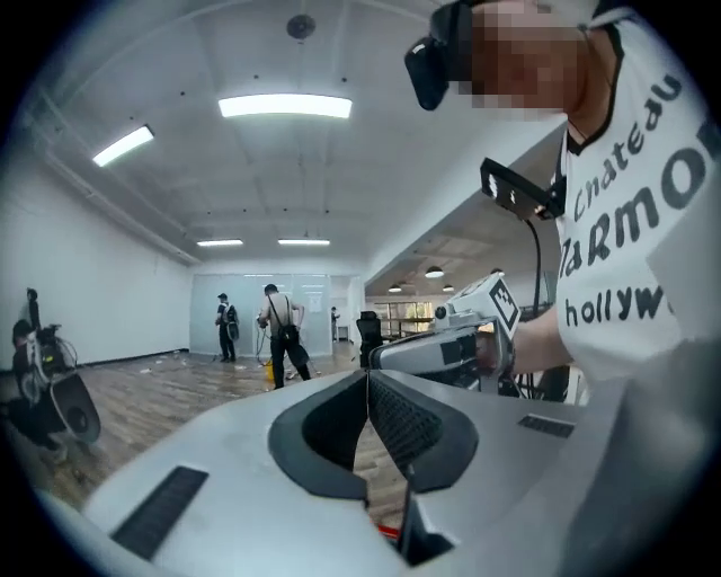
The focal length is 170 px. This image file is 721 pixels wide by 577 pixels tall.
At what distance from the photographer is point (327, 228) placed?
4.95 meters

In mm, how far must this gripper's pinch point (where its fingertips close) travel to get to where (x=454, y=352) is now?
77

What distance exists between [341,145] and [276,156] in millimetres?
1196

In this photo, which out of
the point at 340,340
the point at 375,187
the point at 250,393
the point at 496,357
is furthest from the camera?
the point at 340,340

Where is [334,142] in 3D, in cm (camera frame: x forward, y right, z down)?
(232.4, -53.0, -243.2)

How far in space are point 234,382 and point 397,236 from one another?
155.24 inches

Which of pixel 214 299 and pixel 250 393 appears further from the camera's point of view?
pixel 214 299

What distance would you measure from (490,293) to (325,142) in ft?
10.97

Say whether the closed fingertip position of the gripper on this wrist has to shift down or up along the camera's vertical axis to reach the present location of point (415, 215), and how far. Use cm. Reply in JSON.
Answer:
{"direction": "up", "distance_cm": 120.6}

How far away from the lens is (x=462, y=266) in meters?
6.99

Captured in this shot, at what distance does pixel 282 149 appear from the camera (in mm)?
2287

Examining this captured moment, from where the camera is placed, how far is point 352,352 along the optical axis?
4.97 meters

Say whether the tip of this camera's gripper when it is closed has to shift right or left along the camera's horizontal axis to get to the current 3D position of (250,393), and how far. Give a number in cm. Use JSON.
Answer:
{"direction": "left", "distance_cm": 162.2}

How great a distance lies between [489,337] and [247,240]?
612.3cm

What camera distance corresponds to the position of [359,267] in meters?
5.39

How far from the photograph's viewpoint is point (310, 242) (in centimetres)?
407.1

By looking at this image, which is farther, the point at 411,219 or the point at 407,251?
the point at 407,251

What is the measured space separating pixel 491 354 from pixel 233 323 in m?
5.38

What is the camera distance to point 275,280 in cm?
468.9

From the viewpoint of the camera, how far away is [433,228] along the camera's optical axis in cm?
217.5

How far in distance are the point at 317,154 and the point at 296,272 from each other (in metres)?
3.24

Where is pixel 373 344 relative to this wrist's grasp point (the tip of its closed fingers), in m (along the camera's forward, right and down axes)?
(2.939, 0.136, 1.001)

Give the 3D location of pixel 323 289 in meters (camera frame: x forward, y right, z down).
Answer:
(5.031, -1.256, 0.053)

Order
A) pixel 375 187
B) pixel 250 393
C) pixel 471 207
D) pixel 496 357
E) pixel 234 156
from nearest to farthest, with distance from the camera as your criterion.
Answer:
pixel 496 357 < pixel 471 207 < pixel 250 393 < pixel 234 156 < pixel 375 187

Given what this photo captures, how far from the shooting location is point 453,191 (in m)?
1.68

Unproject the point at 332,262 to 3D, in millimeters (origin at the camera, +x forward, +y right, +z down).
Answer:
(5202, -1017, -789)

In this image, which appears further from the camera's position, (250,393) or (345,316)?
(345,316)
